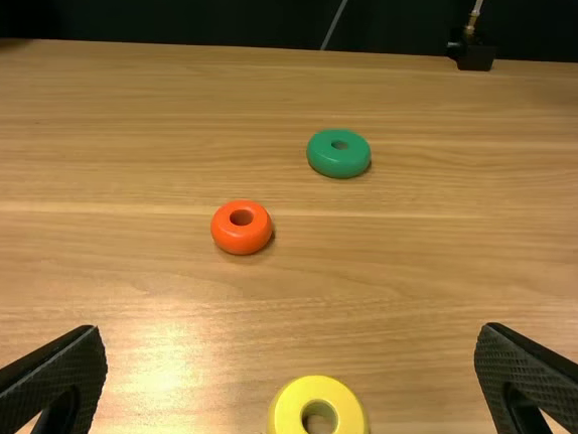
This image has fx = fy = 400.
Question: Tell me how far it is between the spot at pixel (8, 31) and the spot at pixel (500, 156). I need it in cm. Round it. Leave out the unit.
Answer: 67

Question: Tell me how far it is between the spot at pixel (93, 220) and the spot at pixel (29, 97). I need it in cm. Round it. Leave out the unit.
Answer: 24

Question: Tell me how far it is between the spot at pixel (226, 230) and the spot at pixel (133, 351). I need it in cm. Round it. Leave out the unit.
Answer: 9

Question: Is the spot at pixel (8, 31) less than 90 centimeters out from the lens?
Answer: Yes

Question: What is the depth value of the spot at pixel (500, 156) in cm? Round it. Leave out the unit.
Answer: 39

Question: In terms of depth, which comes first from the camera: the spot at pixel (29, 97) or the spot at pixel (74, 285)?
Answer: spot at pixel (74, 285)

Question: Farther one, the spot at pixel (93, 220) or the spot at pixel (133, 351)?
Answer: spot at pixel (93, 220)

